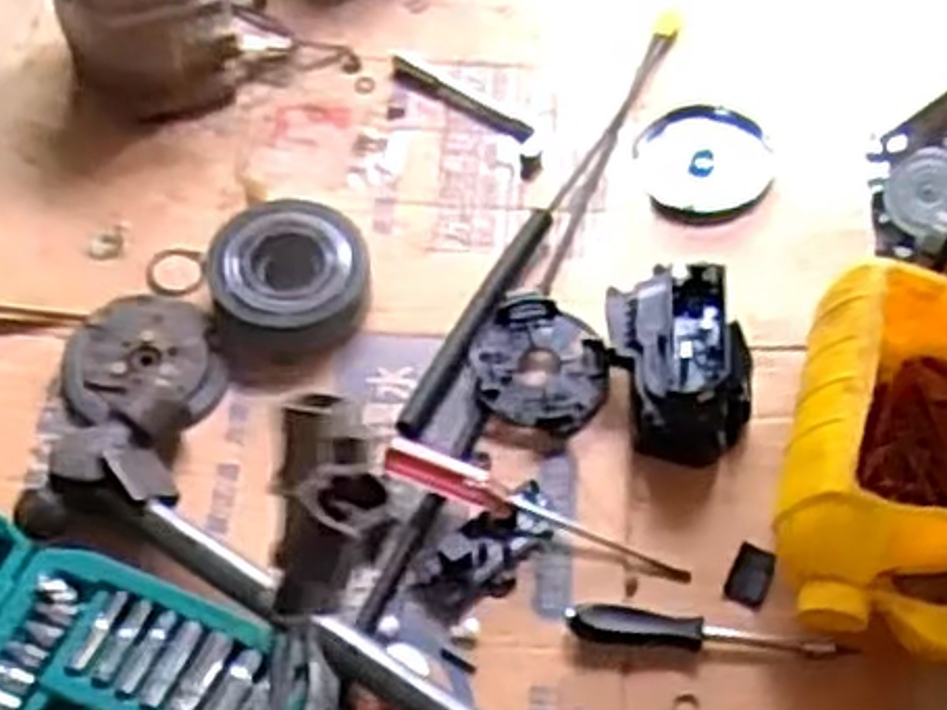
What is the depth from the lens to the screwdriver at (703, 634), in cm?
79.3
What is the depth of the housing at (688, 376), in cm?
86.1
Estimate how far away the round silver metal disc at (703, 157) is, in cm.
97.6
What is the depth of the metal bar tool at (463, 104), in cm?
100.0
